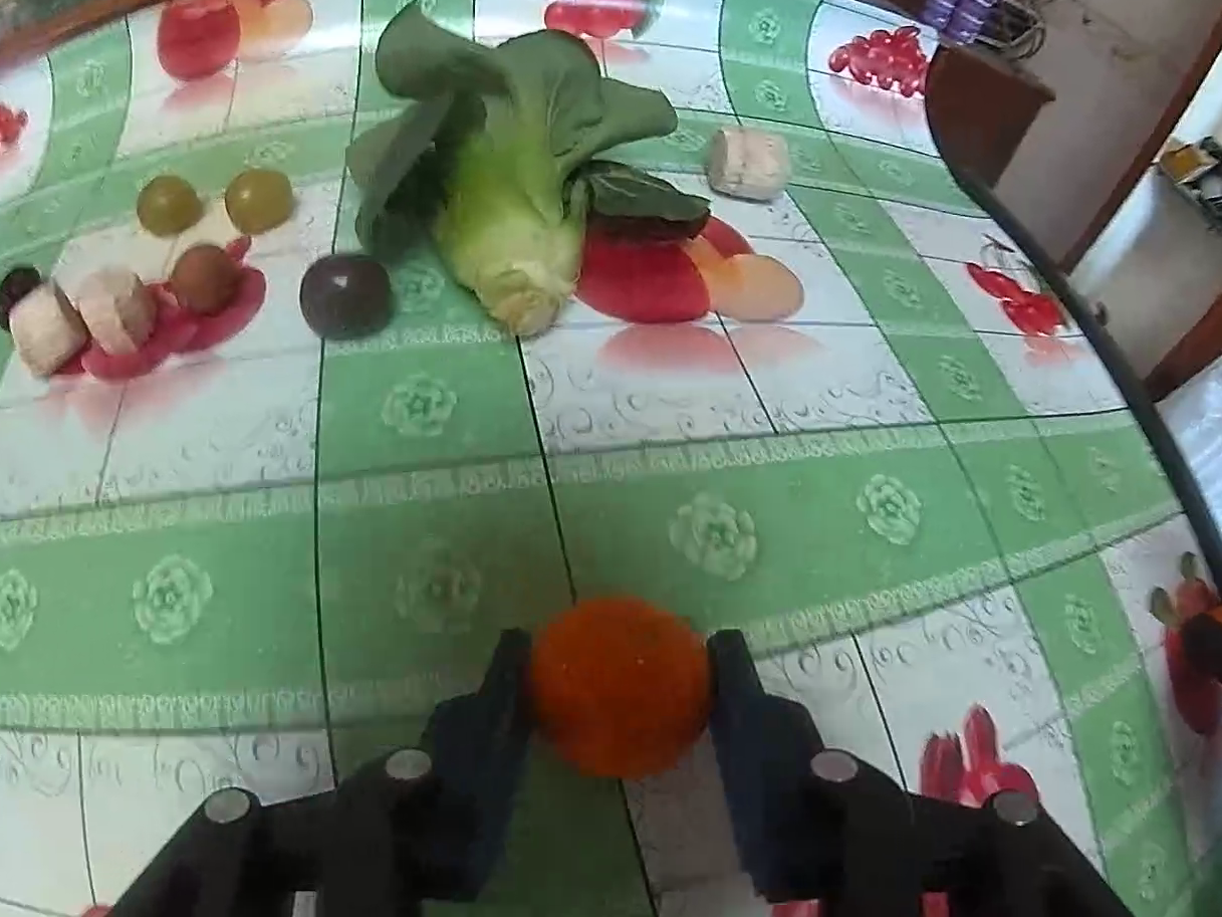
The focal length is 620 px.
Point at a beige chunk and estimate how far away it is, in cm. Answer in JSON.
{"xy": [749, 164], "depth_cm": 22.0}
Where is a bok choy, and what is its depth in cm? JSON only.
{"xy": [507, 167], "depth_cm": 15.7}
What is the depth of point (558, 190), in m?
0.168
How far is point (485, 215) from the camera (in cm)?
15.6
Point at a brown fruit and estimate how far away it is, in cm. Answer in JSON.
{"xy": [206, 276], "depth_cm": 15.2}
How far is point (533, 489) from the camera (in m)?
0.151
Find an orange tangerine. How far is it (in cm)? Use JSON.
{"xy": [619, 684], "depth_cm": 10.0}
